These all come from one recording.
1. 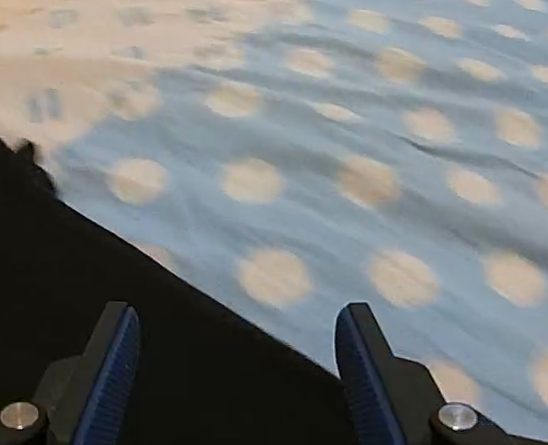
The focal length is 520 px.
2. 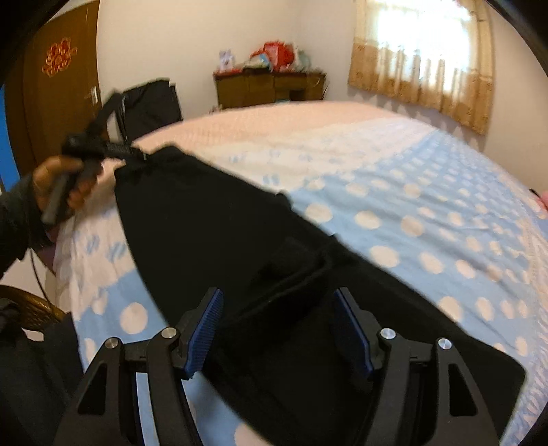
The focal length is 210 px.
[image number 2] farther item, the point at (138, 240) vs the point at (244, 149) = point at (244, 149)
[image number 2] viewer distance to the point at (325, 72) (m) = 1.92
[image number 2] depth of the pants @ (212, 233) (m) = 0.19
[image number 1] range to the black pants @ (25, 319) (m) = 0.20
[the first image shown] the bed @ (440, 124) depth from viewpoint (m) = 0.29
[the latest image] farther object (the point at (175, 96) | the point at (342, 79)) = point at (342, 79)
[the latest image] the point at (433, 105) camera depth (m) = 1.23
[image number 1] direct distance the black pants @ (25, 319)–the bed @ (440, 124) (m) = 0.24
